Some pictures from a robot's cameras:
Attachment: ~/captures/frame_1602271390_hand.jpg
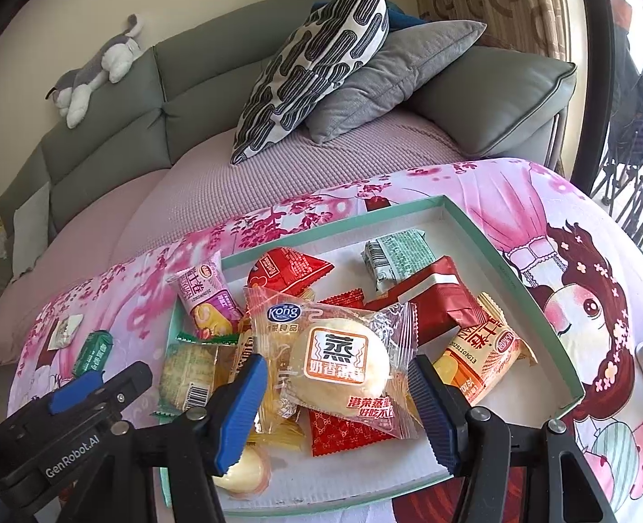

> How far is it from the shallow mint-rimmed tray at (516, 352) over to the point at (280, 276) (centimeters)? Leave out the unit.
18
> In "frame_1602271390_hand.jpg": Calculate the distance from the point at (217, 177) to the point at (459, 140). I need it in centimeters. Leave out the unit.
43
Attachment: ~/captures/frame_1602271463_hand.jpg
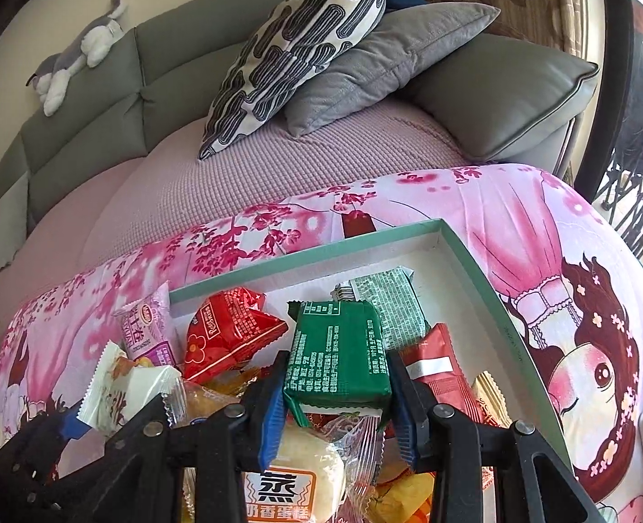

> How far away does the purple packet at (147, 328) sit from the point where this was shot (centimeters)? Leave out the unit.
18
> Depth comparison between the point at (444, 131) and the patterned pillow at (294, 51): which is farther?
point at (444, 131)
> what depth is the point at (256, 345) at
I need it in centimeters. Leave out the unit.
16
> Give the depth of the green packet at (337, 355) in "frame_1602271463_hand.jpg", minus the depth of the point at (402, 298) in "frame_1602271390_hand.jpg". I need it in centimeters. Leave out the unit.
-8
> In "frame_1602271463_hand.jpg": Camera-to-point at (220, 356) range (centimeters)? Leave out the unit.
15
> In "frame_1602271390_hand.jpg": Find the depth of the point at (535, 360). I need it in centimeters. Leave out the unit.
13
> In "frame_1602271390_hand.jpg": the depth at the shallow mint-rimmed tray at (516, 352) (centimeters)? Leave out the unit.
13
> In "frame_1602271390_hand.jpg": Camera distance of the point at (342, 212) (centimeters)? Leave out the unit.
32
